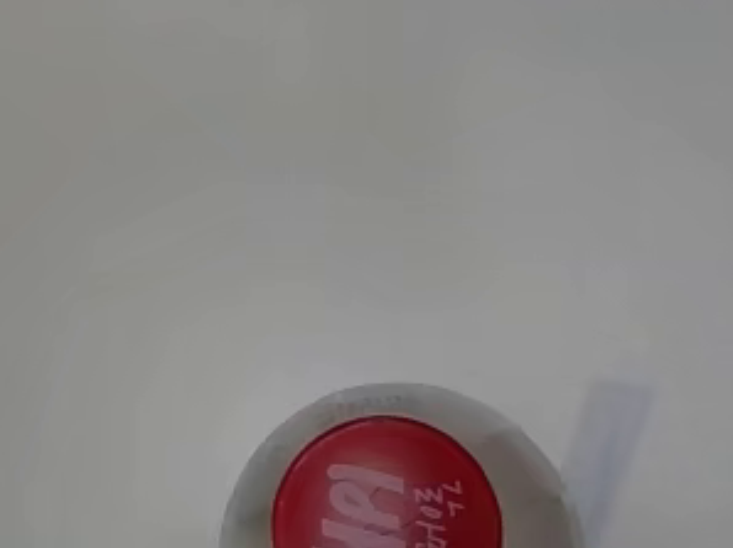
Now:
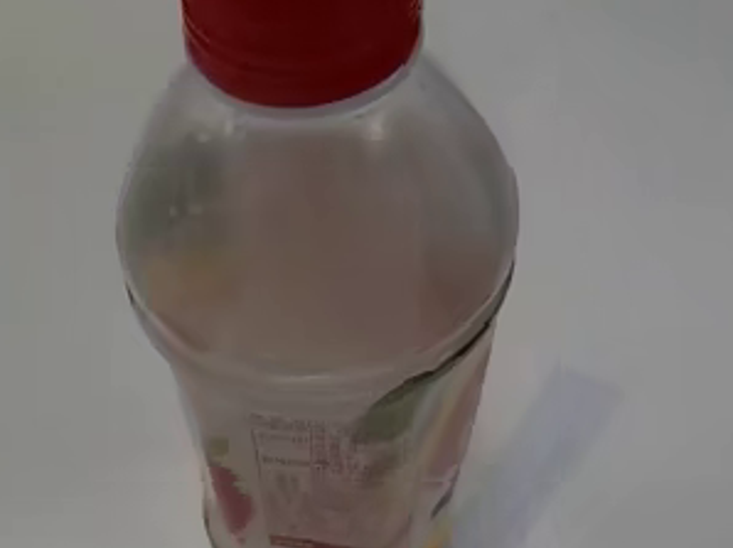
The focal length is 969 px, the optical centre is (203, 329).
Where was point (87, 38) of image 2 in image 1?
[47, 105]
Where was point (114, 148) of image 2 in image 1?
[111, 234]
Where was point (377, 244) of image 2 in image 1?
out of view
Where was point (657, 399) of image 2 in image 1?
[684, 412]
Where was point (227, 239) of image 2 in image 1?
out of view
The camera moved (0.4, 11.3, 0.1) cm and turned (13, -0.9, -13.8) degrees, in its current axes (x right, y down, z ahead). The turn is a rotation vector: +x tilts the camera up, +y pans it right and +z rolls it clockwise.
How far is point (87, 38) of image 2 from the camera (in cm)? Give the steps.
Same point in image 1: (47, 105)
Lens distortion: small
Without the rotation = (47, 105) rotated by (-13, 0.9, 13.8) degrees = (97, 299)
Parallax in y = 299 - 38 = 261 px
Pixels from centre = 299 - 329 = -30 px
Depth = (focal length * move down - pixels from centre * move ahead) / parallax = (969 * 11.3 - (-30) * 0.1) / 261 = (10949.7 - (-3)) / 261 = 10952.7 / 261 = 42.0 cm
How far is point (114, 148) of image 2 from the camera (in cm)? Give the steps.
Same point in image 1: (111, 234)
Lens distortion: small
Without the rotation = (111, 234) rotated by (-13, 0.9, 13.8) degrees = (125, 435)
Parallax in y = 435 - 148 = 287 px
Pixels from centre = 435 - 329 = 106 px
Depth = (focal length * move down - pixels from centre * move ahead) / parallax = (969 * 11.3 - 106 * 0.1) / 287 = (10949.7 - 10.6) / 287 = 10939.1 / 287 = 38.1 cm
